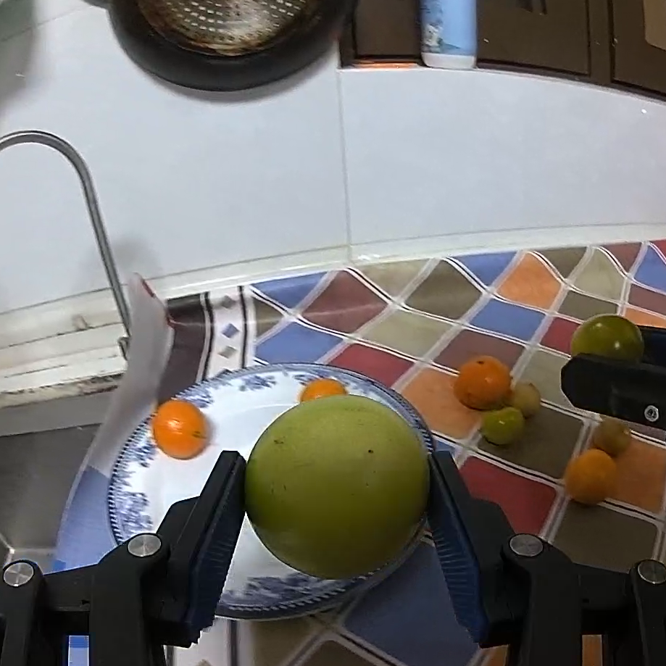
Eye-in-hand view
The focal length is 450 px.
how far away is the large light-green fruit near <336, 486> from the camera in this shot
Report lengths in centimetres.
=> Depth: 9.1 cm.
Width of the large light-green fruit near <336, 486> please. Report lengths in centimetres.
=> Best guess: 4.5 cm.
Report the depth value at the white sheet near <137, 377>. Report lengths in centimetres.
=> About 34.0 cm.
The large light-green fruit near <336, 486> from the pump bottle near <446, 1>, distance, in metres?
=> Estimated: 0.476 m.
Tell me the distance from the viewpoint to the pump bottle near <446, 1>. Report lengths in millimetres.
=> Roughly 346 mm from the viewpoint.
